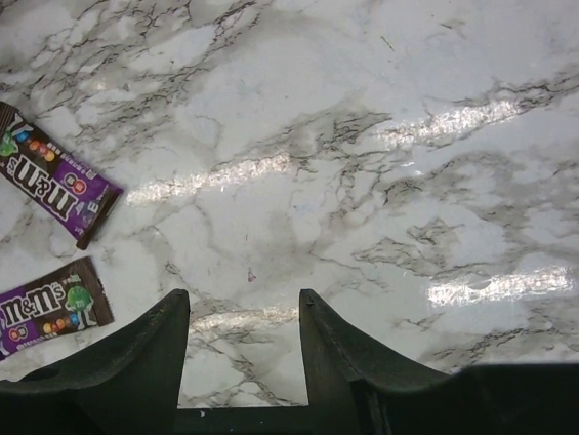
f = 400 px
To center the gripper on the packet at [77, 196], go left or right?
Left!

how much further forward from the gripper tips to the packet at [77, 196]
I'd say 166 mm.

